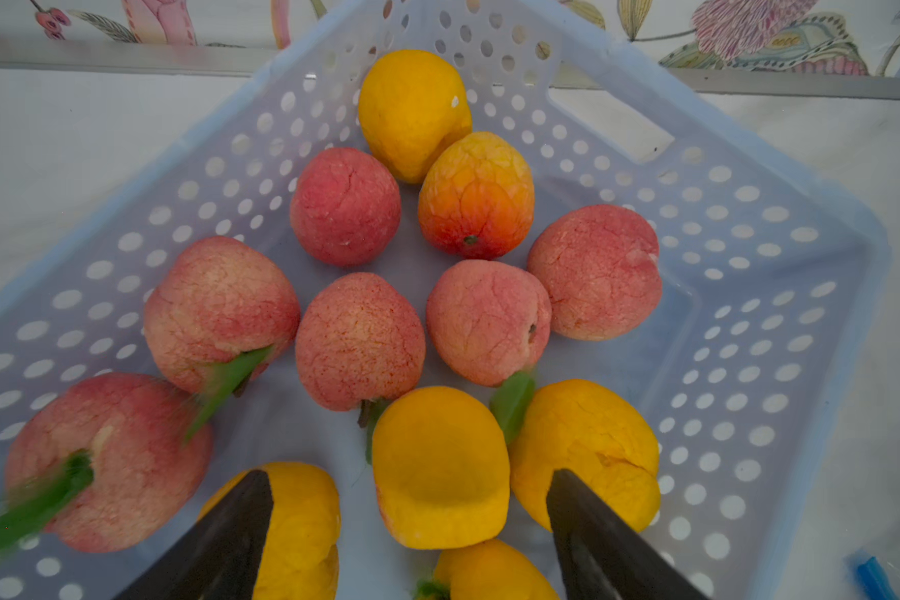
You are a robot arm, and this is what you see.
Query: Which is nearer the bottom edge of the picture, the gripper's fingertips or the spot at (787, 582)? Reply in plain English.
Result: The spot at (787, 582) is closer to the bottom edge than the gripper's fingertips.
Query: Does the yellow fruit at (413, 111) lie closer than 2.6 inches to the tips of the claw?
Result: no
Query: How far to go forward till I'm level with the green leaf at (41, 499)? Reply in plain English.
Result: Ignoring sideways offset, the green leaf at (41, 499) is ahead of the fingertips along the tool axis by 1.2 centimetres.
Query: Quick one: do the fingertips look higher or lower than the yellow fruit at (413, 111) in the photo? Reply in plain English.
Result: The fingertips are lower in the photo.
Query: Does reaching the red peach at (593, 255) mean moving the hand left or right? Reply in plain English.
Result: To reach the red peach at (593, 255), the hand has to go right.
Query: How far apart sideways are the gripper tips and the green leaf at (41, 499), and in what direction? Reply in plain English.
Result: To line the gripper up with the green leaf at (41, 499), it needs to move 12.6 centimetres left.
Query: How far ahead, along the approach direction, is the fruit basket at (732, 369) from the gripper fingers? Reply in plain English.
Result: The along-axis distance from the fingertips to the fruit basket at (732, 369) works out to 6.4 centimetres.
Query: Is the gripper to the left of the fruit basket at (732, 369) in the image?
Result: yes
